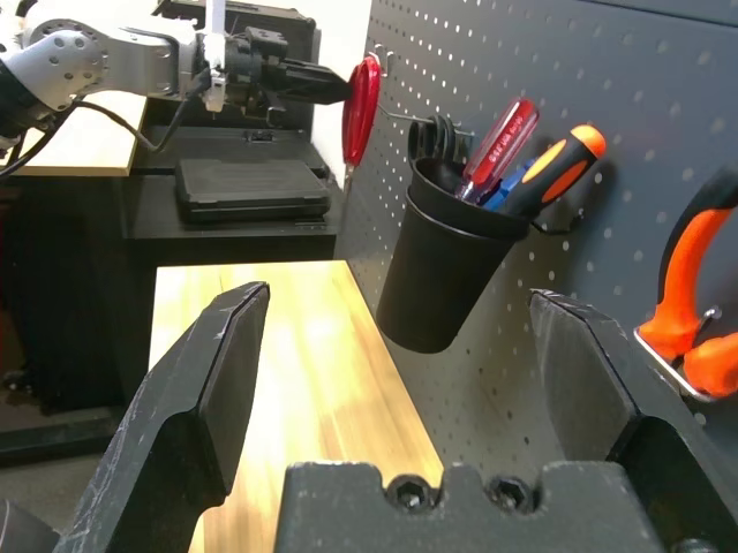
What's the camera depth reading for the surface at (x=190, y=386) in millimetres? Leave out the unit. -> 80
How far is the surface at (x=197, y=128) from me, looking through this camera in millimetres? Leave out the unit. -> 1440
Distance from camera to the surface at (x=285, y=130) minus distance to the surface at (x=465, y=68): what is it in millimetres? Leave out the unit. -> 1113
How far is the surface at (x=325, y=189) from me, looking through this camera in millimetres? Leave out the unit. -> 1104
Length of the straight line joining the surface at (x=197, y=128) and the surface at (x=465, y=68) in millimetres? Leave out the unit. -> 1230
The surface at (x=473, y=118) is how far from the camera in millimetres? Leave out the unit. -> 400
